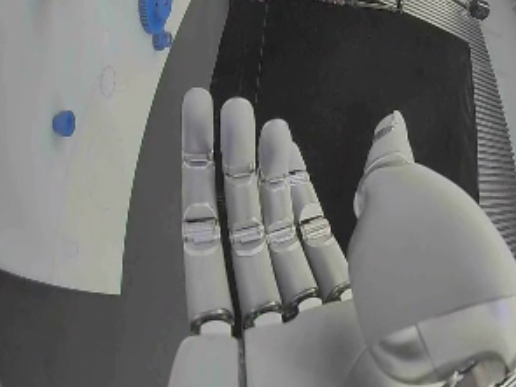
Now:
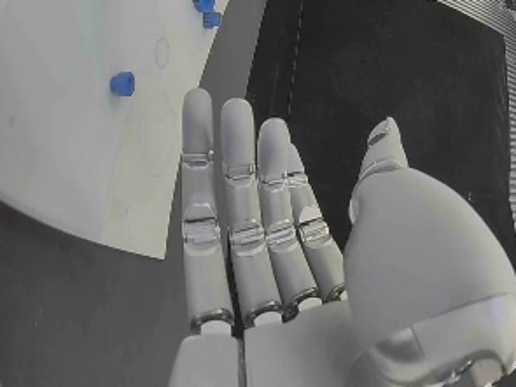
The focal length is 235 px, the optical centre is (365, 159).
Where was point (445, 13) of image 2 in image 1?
[410, 23]
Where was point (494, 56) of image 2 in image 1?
[459, 64]
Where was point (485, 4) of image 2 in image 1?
[450, 13]
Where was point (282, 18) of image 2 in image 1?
[245, 32]
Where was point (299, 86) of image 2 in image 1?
[263, 102]
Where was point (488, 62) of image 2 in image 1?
[454, 70]
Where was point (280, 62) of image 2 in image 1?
[243, 77]
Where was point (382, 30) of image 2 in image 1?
[346, 42]
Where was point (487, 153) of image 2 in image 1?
[454, 160]
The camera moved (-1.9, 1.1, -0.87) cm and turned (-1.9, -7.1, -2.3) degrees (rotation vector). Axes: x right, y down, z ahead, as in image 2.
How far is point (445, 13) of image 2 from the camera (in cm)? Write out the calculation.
In image 1: (410, 23)
Lens distortion: too large to triangulate
Estimated depth ≈ 113.8 cm
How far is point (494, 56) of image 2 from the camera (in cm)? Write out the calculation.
In image 1: (459, 64)
Lens distortion: too large to triangulate
Estimated depth ≈ 122.2 cm
